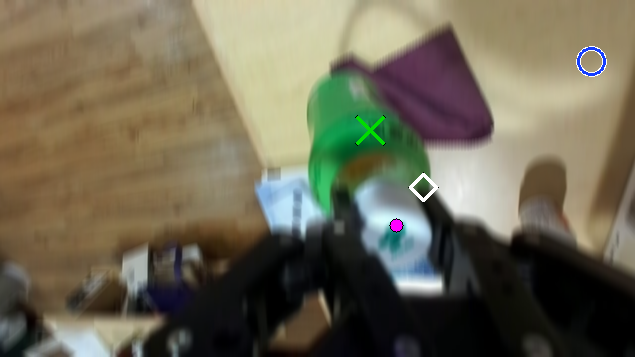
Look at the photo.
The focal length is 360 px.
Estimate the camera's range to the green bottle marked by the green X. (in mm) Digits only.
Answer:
180
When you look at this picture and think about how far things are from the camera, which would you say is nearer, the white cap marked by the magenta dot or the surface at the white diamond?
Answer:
white cap marked by the magenta dot
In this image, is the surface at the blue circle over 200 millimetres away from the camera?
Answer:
yep
